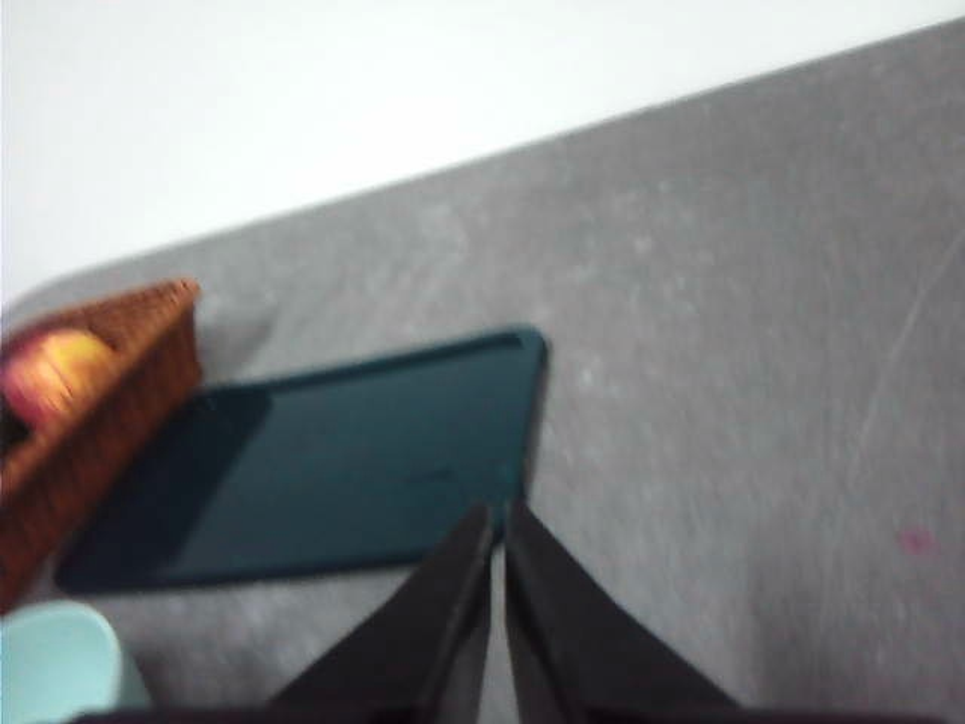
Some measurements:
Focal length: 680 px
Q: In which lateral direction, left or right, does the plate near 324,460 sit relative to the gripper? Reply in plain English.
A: Measured against the claw, the plate near 324,460 lies left.
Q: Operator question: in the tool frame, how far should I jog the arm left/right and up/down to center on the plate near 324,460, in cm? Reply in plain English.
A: To center the plate near 324,460 on the tool axis, the gripper moves 9.3cm left and 11.3cm down.
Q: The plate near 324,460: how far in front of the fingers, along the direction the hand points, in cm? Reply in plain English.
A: Depth-wise, along the approach, the plate near 324,460 lies in front of the fingers by 22.1cm.
